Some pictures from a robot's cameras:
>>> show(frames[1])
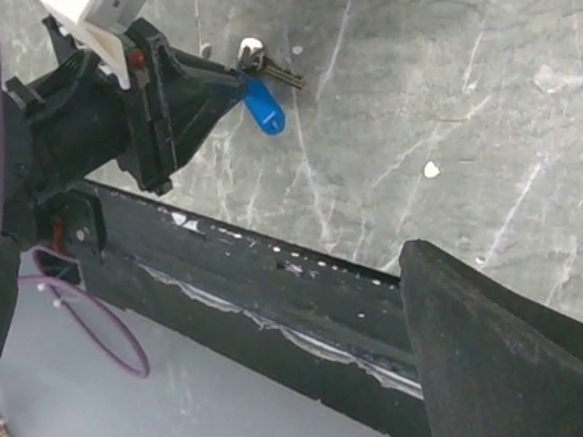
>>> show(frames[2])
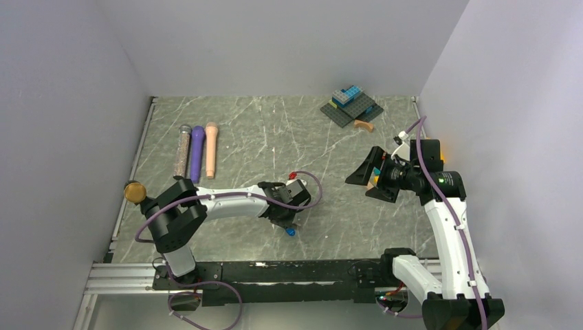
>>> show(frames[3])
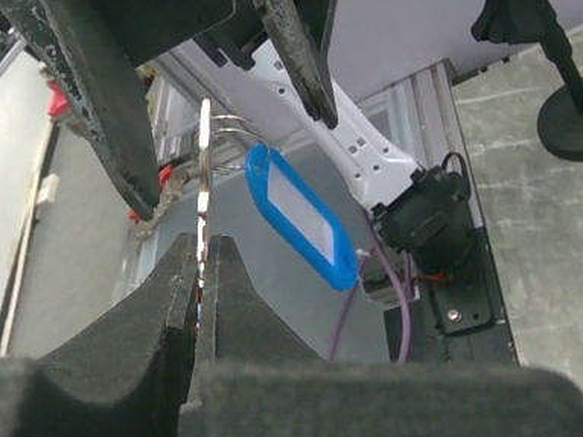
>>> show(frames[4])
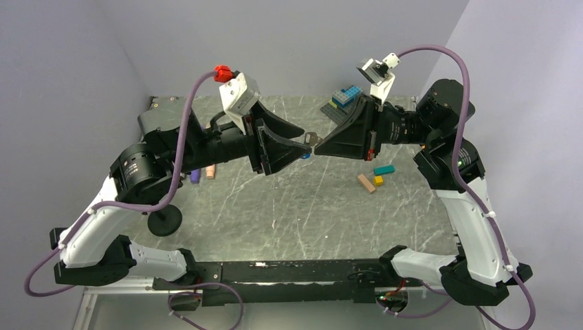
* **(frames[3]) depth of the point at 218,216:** 1.014 metres.
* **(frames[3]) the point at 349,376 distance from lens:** 0.034 metres.
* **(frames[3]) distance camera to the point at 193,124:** 1.195 metres.
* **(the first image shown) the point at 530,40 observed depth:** 0.309 metres.
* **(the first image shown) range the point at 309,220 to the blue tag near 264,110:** 0.078 metres.
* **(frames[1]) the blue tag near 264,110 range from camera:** 0.425 metres.
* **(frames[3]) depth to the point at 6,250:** 2.831 metres.
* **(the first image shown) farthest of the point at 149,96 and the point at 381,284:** The point at 381,284.
